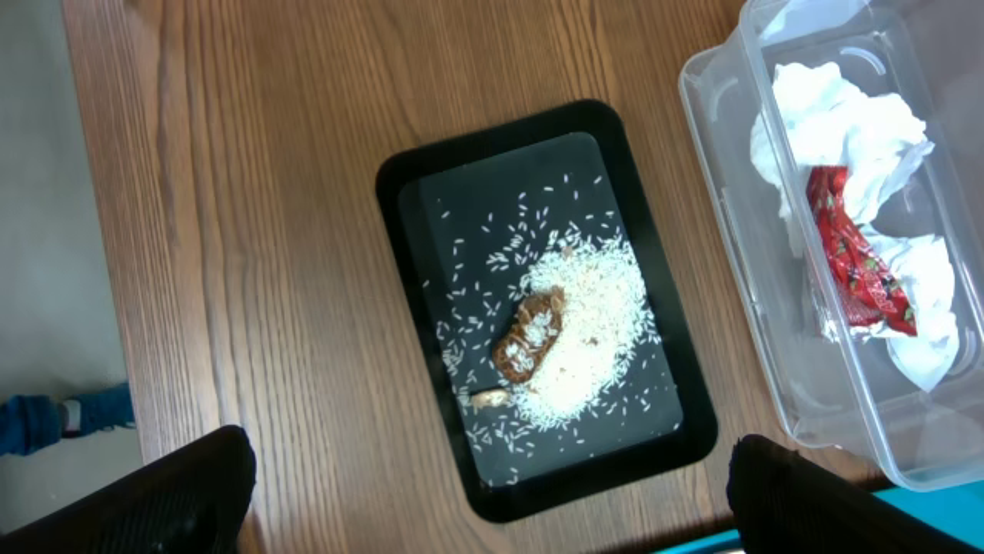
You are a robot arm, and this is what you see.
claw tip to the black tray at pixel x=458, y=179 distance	32.3 centimetres.
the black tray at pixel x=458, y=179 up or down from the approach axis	Down.
